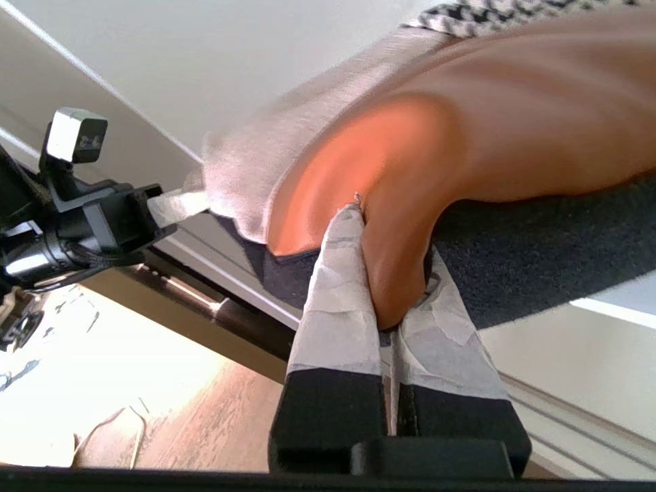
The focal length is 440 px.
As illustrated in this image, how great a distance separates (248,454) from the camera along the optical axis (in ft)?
3.699

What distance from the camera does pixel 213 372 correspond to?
1388 mm

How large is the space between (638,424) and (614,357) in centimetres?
10.1

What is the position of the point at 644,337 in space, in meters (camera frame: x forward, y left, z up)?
(0.660, -0.487, -0.142)

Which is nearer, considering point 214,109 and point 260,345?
point 214,109

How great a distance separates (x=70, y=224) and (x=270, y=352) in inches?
22.52

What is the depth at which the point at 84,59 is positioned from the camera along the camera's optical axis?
472 millimetres

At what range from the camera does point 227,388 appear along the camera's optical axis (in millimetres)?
1305

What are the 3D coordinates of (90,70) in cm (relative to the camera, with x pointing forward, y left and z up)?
(48.1, 25.8, 19.1)

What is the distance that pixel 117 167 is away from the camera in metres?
0.529

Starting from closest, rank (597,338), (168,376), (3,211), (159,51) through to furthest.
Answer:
(3,211)
(159,51)
(597,338)
(168,376)

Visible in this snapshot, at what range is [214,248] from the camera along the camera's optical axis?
0.625 m

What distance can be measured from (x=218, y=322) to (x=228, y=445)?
21.99 inches

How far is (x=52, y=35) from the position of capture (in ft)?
1.484

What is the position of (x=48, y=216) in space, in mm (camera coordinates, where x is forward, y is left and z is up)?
(379, 239, 25)

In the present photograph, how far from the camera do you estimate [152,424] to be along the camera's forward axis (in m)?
1.466

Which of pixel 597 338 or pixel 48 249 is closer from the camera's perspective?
pixel 48 249

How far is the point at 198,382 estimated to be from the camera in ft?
4.635

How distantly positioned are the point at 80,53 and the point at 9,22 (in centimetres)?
6.4

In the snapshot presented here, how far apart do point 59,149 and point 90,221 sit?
0.225 feet

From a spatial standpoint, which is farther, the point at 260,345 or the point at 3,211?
the point at 260,345

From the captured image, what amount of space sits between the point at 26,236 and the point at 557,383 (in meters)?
0.760

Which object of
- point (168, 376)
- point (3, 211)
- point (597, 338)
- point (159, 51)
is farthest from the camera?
point (168, 376)
